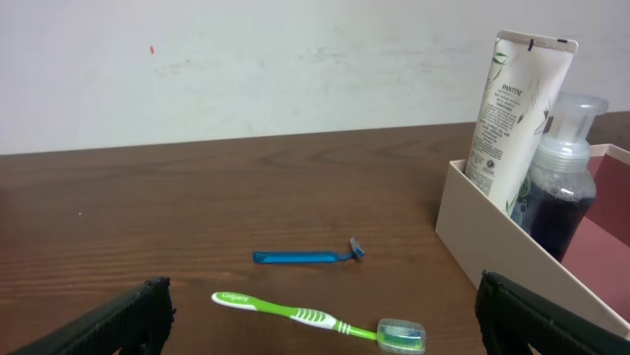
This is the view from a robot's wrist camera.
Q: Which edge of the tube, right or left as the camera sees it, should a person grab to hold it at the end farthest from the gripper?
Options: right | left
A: right
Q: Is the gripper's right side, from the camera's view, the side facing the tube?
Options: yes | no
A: yes
